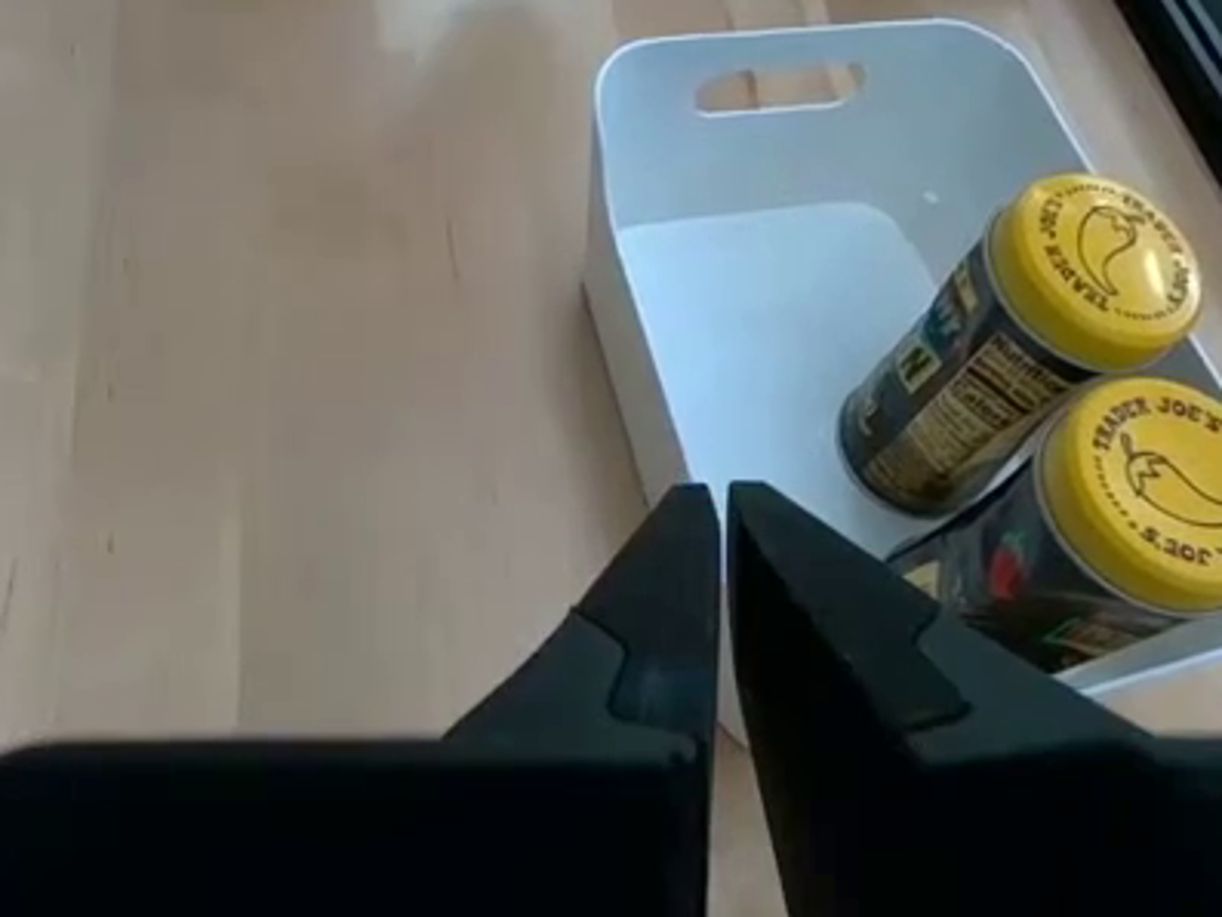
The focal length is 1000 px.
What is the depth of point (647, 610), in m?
0.074
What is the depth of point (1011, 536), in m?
0.219
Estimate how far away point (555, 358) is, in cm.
32.0
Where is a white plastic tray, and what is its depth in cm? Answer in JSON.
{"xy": [786, 216], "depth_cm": 35.7}
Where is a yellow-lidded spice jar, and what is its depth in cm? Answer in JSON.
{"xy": [1066, 303], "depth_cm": 21.8}
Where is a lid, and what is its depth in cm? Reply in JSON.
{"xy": [1161, 487], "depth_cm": 19.7}
